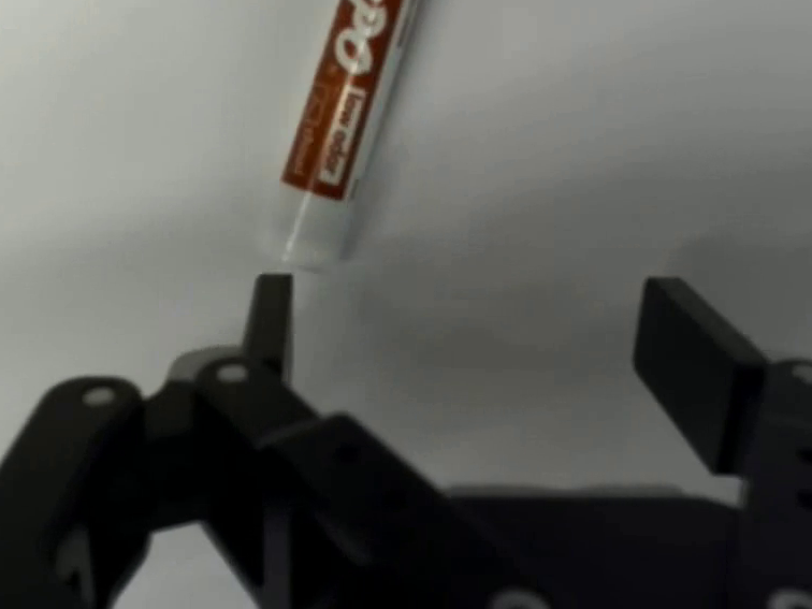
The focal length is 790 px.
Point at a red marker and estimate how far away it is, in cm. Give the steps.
Pixel: (366, 39)
Endpoints: (325, 33), (403, 58)
Size in pixels = √((403 - 325)² + (58 - 33)²) = 82 px
Actual size ≈ 1.8 cm
Distance from the camera = focal length × actual size / size in pixels = 790 × 1.8 / 82 = 17.3 cm
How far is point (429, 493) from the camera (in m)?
0.088
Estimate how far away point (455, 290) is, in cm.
20.1
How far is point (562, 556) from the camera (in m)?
0.086
